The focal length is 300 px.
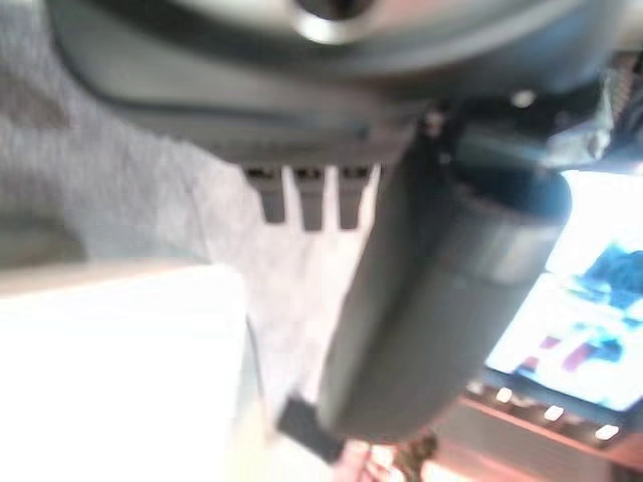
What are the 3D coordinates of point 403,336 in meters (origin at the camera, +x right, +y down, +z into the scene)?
(0.014, 0.018, 0.065)

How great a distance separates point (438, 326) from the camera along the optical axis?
0.202ft

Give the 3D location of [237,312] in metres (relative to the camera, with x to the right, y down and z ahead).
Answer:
(-0.087, 0.052, 0.262)

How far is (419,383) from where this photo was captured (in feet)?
0.234

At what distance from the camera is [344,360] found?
77mm

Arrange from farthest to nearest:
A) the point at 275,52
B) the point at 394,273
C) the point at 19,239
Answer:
1. the point at 19,239
2. the point at 394,273
3. the point at 275,52

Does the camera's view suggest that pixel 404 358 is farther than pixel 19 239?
No

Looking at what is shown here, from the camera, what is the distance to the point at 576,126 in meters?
0.050

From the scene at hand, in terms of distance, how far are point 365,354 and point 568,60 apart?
64 mm

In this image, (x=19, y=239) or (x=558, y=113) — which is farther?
(x=19, y=239)

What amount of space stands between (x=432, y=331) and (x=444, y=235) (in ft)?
0.071

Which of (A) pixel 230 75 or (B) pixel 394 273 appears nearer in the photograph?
(A) pixel 230 75

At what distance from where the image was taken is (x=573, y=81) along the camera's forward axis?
0.045 meters

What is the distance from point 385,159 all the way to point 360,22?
44mm

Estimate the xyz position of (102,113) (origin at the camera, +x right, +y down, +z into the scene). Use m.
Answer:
(-0.148, -0.087, 0.189)

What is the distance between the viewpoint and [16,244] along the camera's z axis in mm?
149

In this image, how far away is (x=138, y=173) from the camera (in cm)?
21.1

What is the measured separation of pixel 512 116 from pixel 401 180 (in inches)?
0.82

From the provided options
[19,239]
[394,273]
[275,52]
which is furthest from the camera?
[19,239]

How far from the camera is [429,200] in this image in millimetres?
55

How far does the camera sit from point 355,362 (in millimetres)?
73

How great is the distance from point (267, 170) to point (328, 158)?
0.118 ft
